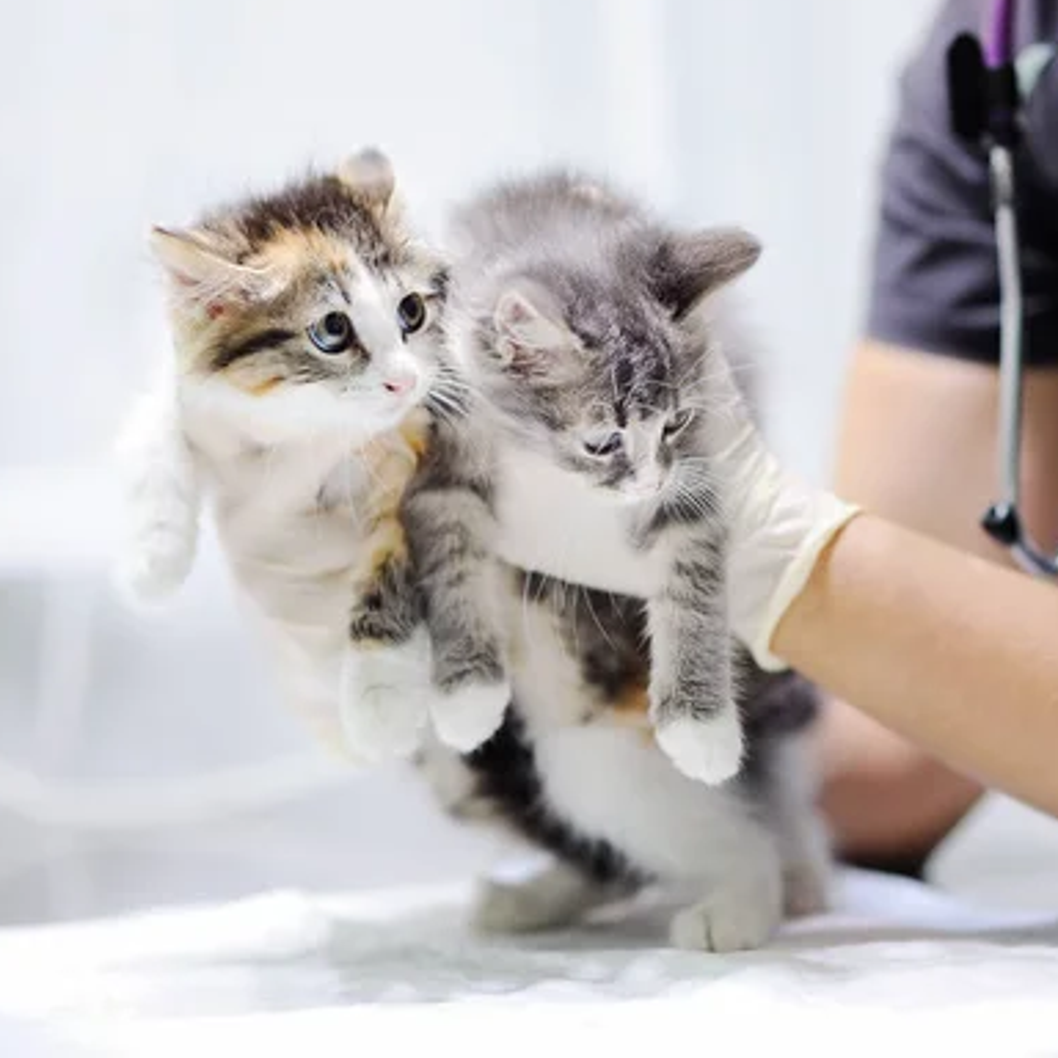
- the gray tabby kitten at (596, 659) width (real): 0.091 m
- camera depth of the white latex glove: 0.873 m
